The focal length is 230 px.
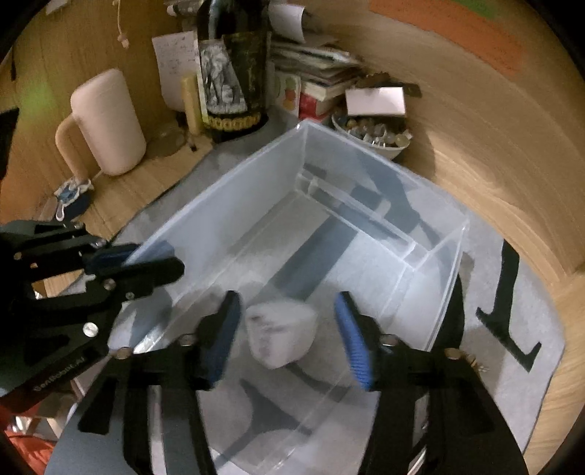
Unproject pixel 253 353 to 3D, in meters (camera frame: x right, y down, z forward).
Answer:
(-0.024, 0.082, 0.151)

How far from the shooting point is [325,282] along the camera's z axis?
0.185 metres

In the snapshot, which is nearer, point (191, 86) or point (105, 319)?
point (105, 319)

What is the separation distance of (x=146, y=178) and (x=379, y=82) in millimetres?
322

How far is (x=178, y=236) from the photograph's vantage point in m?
0.130

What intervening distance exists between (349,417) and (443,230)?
16.8 cm

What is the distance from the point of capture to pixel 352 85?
22.3cm

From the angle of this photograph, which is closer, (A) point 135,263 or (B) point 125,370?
(B) point 125,370

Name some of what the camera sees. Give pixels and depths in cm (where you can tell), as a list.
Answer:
- clear plastic bin (388,234)
- cream mug (106,124)
- elephant label (234,76): 17.3 cm

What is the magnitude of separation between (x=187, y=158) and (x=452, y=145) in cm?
38.0

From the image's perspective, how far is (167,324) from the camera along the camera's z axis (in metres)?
0.159

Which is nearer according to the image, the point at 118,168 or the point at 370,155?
the point at 370,155

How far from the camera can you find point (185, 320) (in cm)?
16.2

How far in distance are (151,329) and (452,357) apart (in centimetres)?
20.1

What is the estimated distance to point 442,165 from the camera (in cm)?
27.0

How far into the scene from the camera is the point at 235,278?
0.601 feet

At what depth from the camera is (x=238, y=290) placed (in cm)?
17.8

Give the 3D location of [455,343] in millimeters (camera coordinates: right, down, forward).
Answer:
(163, 98, 156)
